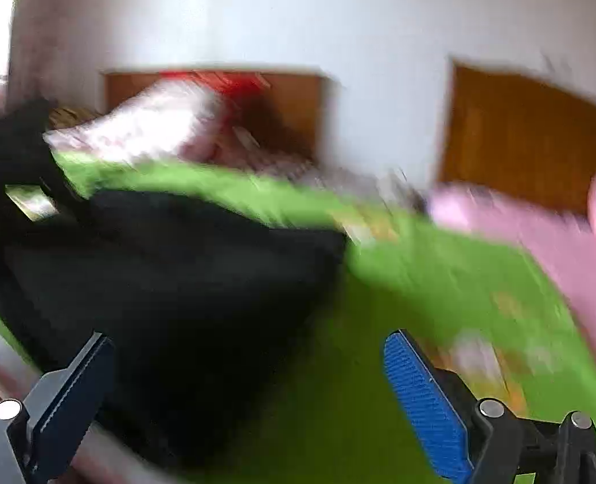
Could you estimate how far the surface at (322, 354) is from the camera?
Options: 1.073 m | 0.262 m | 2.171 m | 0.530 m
0.262 m
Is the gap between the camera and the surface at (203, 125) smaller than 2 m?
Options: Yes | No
Yes
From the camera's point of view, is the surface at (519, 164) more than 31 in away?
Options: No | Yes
Yes
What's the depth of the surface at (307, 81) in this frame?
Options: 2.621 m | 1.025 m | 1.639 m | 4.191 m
1.639 m
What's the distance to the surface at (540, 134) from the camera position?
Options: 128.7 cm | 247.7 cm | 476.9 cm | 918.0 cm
128.7 cm
